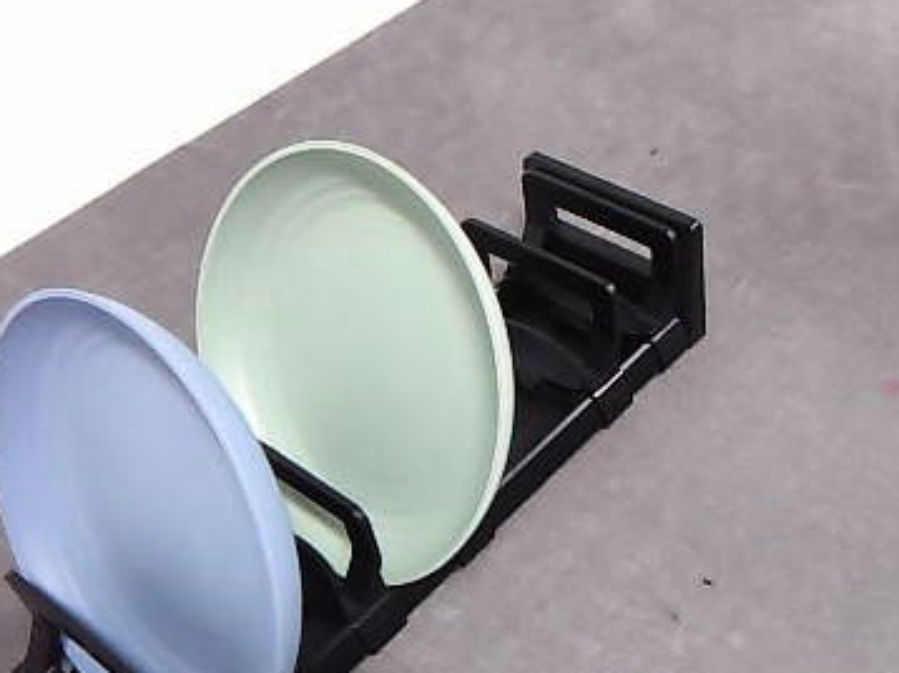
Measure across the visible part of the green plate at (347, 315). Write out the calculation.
Physical size ≈ 18.2 cm
Edges: (236, 189), (496, 485)
Apparent size = √((496 − 236)² + (485 − 189)²) = 394 px
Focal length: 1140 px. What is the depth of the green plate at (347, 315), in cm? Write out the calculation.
Depth = focal length × physical size ÷ apparent size = 1140 × 18.2 ÷ 394 = 52.7 cm
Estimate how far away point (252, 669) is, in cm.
46.1
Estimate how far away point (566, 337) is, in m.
0.628
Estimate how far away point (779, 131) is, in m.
0.760
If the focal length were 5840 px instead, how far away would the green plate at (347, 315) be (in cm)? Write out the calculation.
Depth = focal length × physical size ÷ apparent size = 5840 × 18.2 ÷ 394 = 269.8 cm
